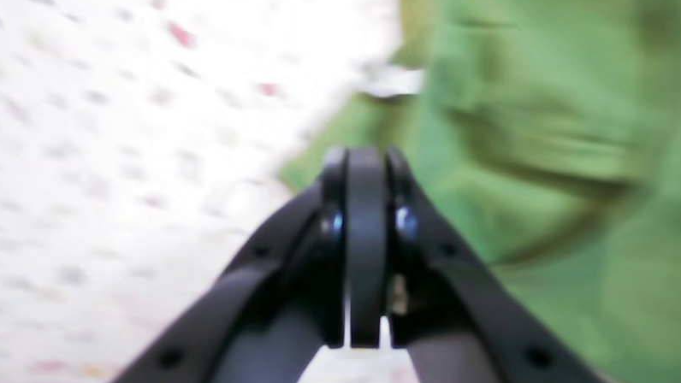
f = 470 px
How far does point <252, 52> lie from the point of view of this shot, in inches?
Roughly 9.4 in.
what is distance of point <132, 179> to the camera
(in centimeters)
Looks like 26.5 cm.
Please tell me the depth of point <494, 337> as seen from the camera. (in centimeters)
It's roughly 6.5 cm from the lens.
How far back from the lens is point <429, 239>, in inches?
Around 3.5 in.
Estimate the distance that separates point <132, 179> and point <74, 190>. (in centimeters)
I'd say 3.8 cm.
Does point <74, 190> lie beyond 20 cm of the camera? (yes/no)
yes
